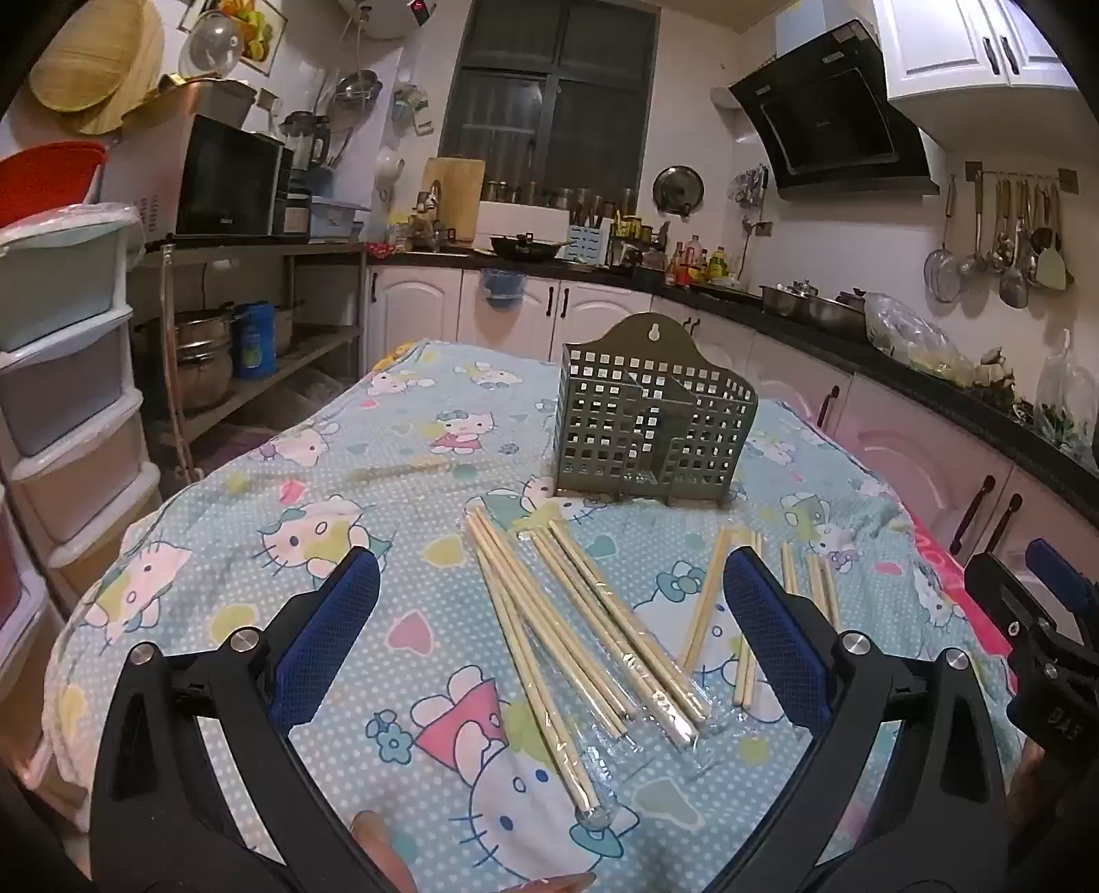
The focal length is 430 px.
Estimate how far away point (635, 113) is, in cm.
190.2
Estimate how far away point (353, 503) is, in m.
0.312
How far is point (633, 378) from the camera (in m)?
0.375
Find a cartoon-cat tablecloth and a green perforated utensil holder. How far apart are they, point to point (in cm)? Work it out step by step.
Cartoon-cat tablecloth: at (275, 550), depth ~ 23.8 cm
Green perforated utensil holder: at (650, 420), depth ~ 36.8 cm
Difference across the image ~ 29.0 cm
Depth difference = 36.8 - 23.8 = 13.0 cm
Distance = sqrt(difference across the image**2 + depth difference**2) = sqrt(29.0**2 + 13.0**2) = 31.8 cm
